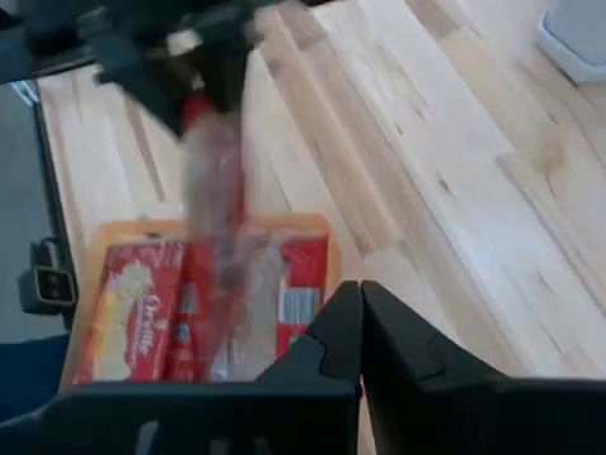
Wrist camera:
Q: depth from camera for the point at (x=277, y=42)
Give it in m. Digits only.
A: 0.509
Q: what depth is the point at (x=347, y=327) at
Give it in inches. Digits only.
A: 3.0
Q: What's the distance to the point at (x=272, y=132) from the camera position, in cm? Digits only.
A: 47.1
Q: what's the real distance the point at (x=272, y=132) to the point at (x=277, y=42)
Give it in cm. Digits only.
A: 12.5
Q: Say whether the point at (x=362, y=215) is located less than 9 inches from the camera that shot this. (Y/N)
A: N.
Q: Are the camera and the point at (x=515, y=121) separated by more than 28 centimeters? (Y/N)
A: Y.
